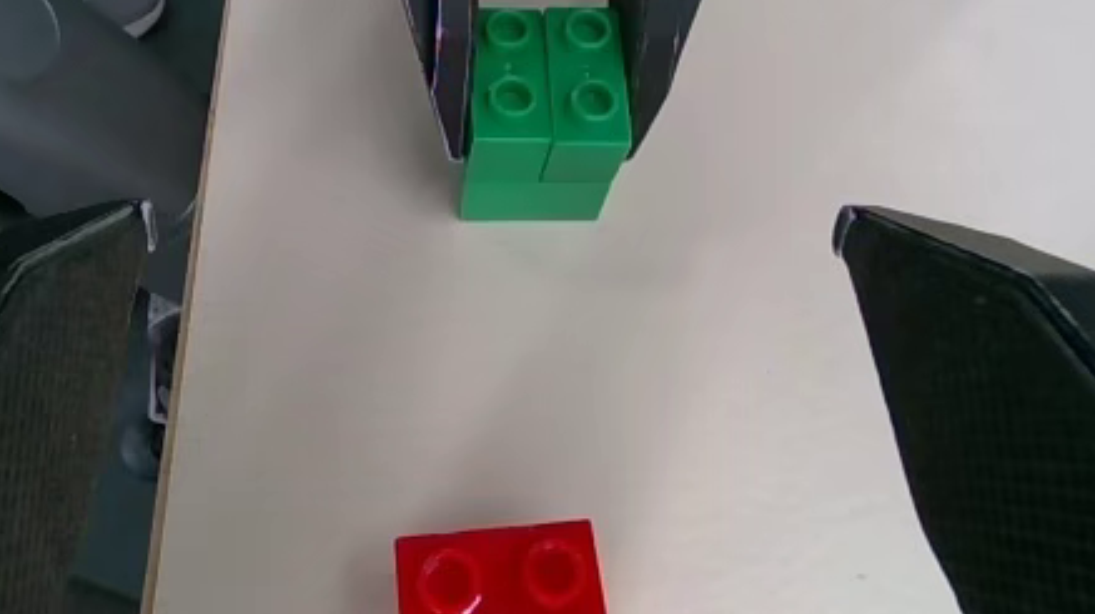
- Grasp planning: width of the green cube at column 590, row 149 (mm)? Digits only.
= 15
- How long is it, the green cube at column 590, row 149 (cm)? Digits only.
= 3.6
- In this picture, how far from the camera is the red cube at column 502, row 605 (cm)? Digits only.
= 14.3
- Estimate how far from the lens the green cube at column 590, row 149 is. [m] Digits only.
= 0.196
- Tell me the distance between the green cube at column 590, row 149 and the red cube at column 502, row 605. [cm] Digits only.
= 8.8
